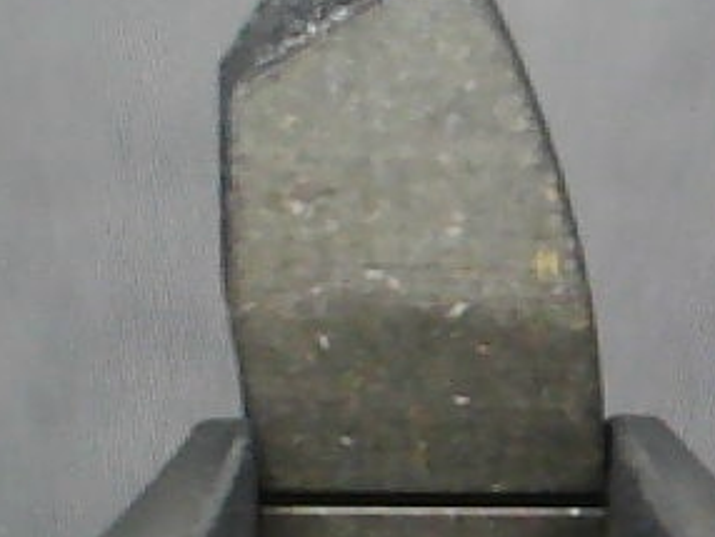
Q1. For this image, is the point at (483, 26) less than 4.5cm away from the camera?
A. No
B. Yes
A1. A.

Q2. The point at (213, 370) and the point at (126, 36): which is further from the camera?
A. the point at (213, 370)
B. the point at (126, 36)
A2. B.

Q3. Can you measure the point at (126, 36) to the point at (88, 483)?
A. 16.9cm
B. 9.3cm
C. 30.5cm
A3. A.

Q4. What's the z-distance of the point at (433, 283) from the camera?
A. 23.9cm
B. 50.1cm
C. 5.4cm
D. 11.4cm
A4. D.

